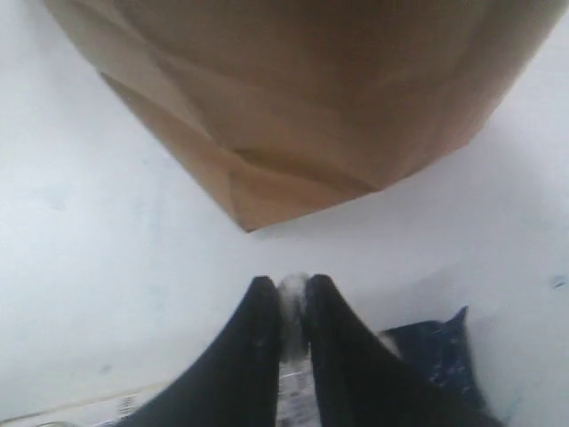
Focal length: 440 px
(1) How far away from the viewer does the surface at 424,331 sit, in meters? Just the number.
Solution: 0.195
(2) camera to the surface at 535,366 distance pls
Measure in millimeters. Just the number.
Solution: 200
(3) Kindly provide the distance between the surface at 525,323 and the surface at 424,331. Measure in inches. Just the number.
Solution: 2.0
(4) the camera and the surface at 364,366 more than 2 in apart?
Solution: yes
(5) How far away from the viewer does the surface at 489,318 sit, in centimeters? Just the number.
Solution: 20.7
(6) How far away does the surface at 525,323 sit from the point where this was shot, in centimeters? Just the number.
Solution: 20.5
